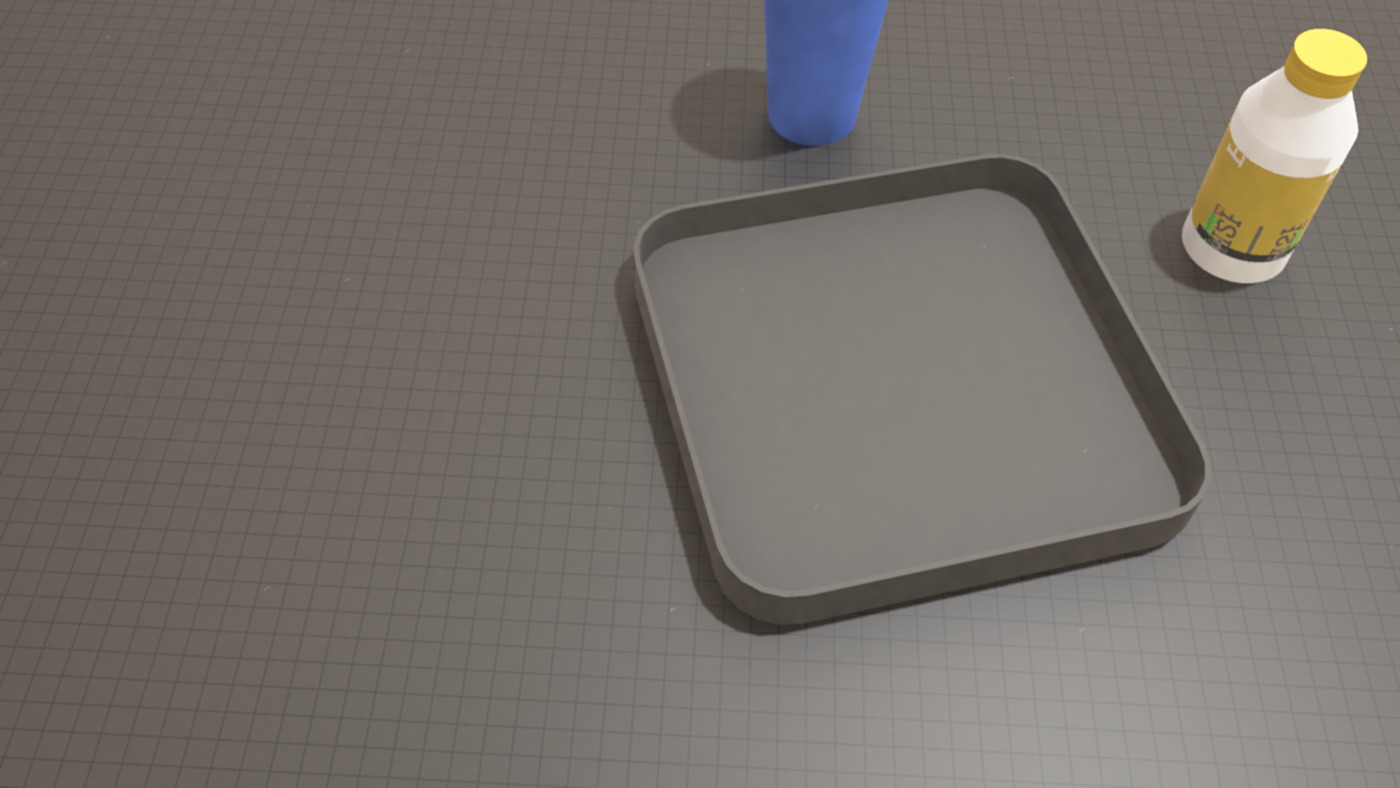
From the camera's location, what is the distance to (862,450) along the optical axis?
60.0cm

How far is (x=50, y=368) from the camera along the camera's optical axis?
0.622m

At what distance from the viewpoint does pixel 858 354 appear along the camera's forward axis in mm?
632

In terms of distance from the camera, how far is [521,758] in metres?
0.518

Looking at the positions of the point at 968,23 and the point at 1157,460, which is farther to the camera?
the point at 968,23

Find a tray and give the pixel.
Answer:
[907,387]

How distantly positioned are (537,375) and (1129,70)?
1.251ft

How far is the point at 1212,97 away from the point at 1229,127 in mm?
129

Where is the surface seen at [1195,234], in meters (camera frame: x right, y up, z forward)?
(0.243, 0.078, 0.666)

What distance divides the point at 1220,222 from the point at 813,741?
0.321 meters

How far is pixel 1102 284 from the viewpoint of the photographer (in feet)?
2.095

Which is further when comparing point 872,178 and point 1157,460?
point 872,178

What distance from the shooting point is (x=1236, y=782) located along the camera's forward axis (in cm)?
51.8

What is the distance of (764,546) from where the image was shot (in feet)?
1.873

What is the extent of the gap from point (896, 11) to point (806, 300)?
228 mm

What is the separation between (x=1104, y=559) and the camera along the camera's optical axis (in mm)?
574

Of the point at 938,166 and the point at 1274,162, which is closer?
the point at 1274,162

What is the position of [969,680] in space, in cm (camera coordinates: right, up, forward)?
(10.7, -11.4, 54.0)
